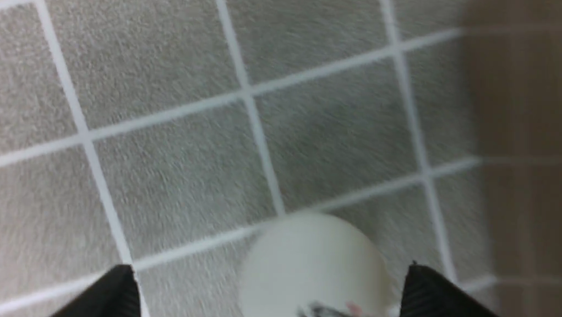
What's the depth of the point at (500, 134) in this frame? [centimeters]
16.0 cm

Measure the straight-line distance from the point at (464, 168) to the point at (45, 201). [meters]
0.127 m

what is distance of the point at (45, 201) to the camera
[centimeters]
13.8 cm

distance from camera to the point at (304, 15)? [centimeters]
14.9 cm

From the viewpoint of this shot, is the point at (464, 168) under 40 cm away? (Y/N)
Y

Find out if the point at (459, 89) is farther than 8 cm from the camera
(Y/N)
Y

